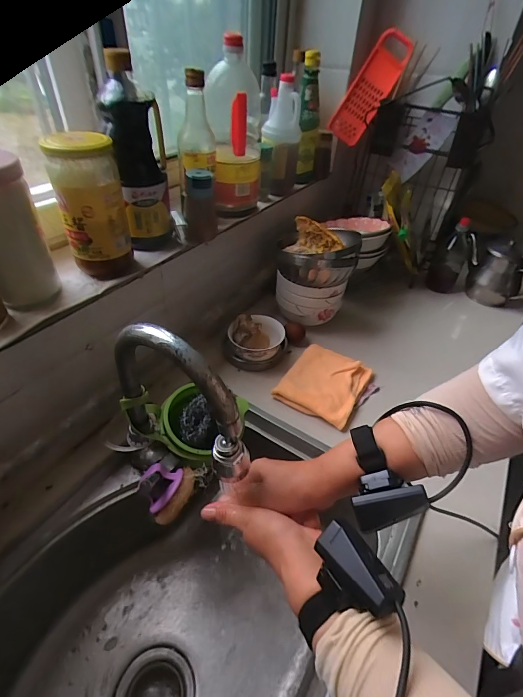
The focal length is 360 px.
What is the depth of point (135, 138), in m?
0.53
